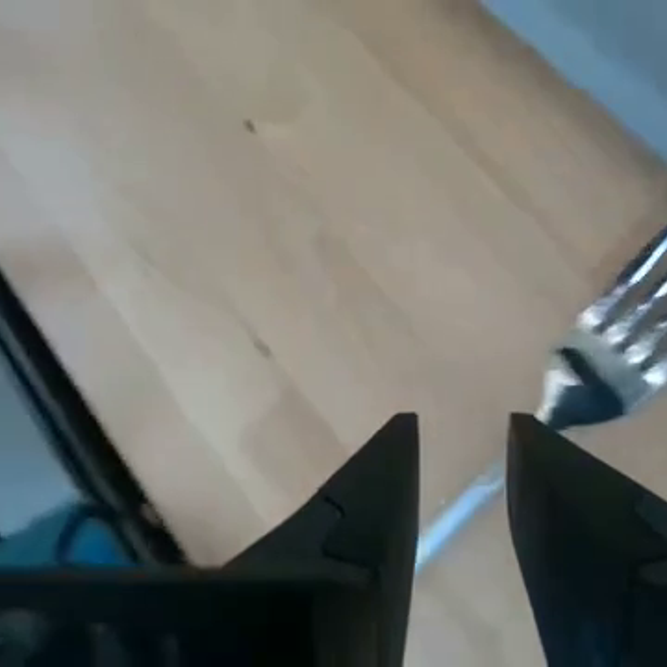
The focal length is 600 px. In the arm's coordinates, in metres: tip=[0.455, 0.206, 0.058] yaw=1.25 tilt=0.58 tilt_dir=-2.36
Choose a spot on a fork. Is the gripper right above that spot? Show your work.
Fork: at (666, 304)
Spot straight below the gripper: (564, 381)
Gap right in the picture ≈ 0.024 m
Gap up in the picture ≈ 0.022 m
Picture right, in the arm's axes = (cos(yaw), sin(yaw)) = (cos(1.25), sin(1.25)) = (0.315, 0.949)
Picture up, in the arm's axes = (-sin(yaw), cos(yaw)) = (-0.949, 0.315)
Move = gap right × picture right + gap up × picture up = 0.024 × (0.315, 0.949) + 0.022 × (-0.949, 0.315) = (-0.013, 0.030) m
New position = tip + move = (0.455, 0.206) + (-0.013, 0.030) = (0.442, 0.236) m
Distance to move = √((-0.013)² + 0.030²) = 0.033 m
Lined up (within 0.02 m)? 0.033 ≥ 0.02, so no
